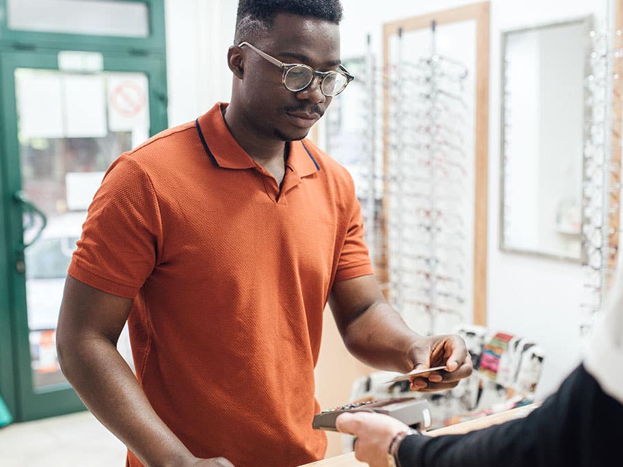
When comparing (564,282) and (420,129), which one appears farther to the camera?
(420,129)

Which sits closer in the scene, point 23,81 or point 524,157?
point 524,157

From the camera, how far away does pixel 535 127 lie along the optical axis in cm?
299

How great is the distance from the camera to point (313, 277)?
58.7 inches

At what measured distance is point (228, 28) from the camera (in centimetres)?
476

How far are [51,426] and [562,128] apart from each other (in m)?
3.32

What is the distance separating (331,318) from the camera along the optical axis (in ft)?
10.9

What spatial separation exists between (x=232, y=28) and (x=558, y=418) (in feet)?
14.3

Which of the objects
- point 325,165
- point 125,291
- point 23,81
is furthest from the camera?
point 23,81

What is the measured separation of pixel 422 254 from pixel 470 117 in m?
0.70

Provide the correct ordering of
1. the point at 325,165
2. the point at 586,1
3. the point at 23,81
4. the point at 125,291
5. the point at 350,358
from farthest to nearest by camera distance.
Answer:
1. the point at 23,81
2. the point at 350,358
3. the point at 586,1
4. the point at 325,165
5. the point at 125,291

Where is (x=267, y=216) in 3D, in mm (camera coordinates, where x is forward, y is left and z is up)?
(1439, 88, 33)

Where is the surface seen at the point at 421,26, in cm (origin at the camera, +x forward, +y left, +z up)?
(355, -54, 102)

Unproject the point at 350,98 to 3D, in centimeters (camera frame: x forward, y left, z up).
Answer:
(403, -22, 75)

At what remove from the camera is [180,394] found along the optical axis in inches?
54.3

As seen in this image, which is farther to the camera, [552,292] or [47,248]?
[47,248]

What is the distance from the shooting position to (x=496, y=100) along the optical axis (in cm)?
318

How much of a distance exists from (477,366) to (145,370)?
184 centimetres

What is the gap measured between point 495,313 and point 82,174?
2621 millimetres

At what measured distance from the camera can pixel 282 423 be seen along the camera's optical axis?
1.43 m

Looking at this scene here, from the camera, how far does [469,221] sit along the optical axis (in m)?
3.39

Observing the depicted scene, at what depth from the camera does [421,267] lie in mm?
3599

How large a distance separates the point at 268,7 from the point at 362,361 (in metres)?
0.81
